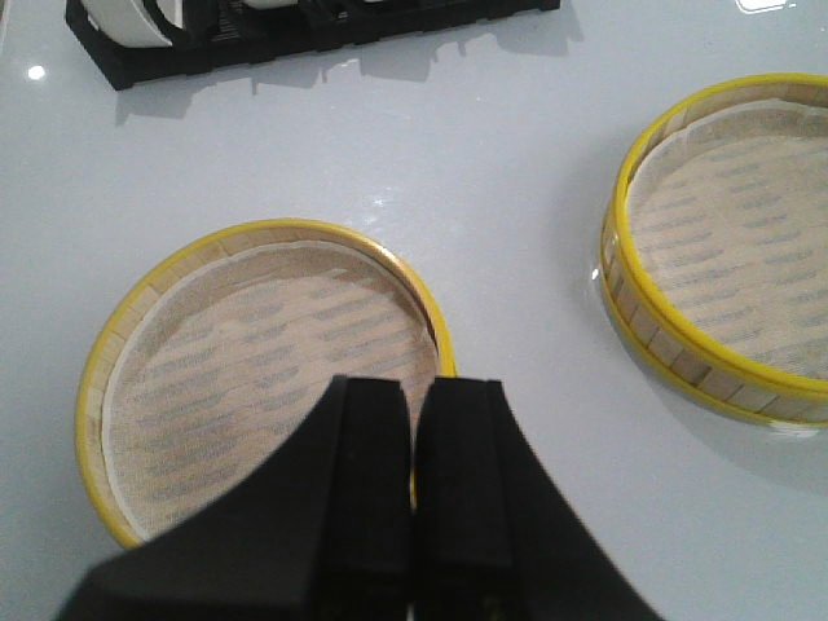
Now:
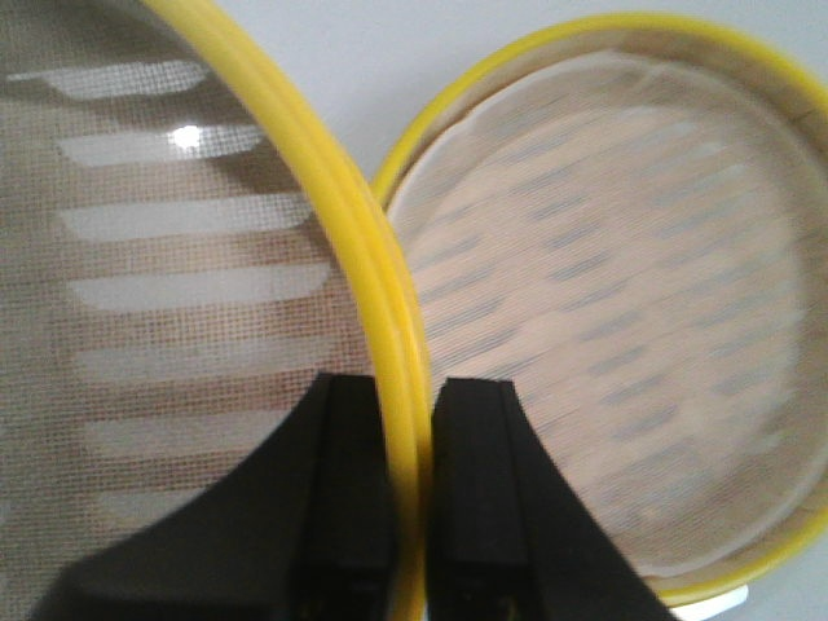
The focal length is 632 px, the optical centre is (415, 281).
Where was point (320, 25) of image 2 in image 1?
[588, 97]
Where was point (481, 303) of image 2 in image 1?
[694, 235]
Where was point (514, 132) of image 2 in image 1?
[717, 144]
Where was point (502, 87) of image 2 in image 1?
[711, 115]
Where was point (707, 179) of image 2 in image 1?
out of view
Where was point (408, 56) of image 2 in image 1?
[643, 114]
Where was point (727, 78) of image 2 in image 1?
out of view
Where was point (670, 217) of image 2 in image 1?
out of view
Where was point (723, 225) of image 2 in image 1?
out of view
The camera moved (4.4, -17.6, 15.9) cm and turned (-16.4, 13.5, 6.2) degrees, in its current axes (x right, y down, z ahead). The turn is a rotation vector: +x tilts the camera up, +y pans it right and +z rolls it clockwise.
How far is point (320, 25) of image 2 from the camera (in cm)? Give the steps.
Match in image 1: (588, 97)
Lens distortion: small
With the camera's turn undone = (588, 97) rotated by (16.4, -13.5, -6.2) degrees = (414, -125)
Parallax in y = -125 - 25 = -150 px
Pixels from centre = -125 - 281 = -406 px
Depth = (focal length * move down - pixels from centre * move ahead) / parallax = (632 * (-17.6) - (-406) * 15.9) / (-150) = (-11123.2 - (-6455.4)) / (-150) = -4667.8 / (-150) = 31.1 cm
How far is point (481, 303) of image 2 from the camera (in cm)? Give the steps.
Match in image 1: (694, 235)
Lens distortion: small
With the camera's turn undone = (694, 235) rotated by (16.4, -13.5, -6.2) degrees = (526, 31)
Parallax in y = 31 - 303 = -272 px
Pixels from centre = 31 - 281 = -250 px
Depth = (focal length * move down - pixels from centre * move ahead) / parallax = (632 * (-17.6) - (-250) * 15.9) / (-272) = (-11123.2 - (-3975)) / (-272) = -7148.2 / (-272) = 26.3 cm
